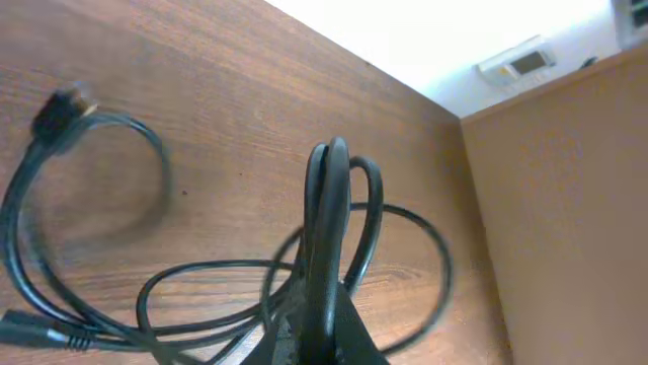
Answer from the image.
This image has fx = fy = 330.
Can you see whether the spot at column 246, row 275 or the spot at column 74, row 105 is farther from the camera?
spot at column 246, row 275
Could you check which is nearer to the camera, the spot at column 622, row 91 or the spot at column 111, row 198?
spot at column 111, row 198
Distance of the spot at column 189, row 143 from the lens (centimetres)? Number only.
34.5
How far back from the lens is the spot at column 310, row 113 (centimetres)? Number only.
49.4
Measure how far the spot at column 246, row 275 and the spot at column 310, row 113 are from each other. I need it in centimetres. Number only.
25.6
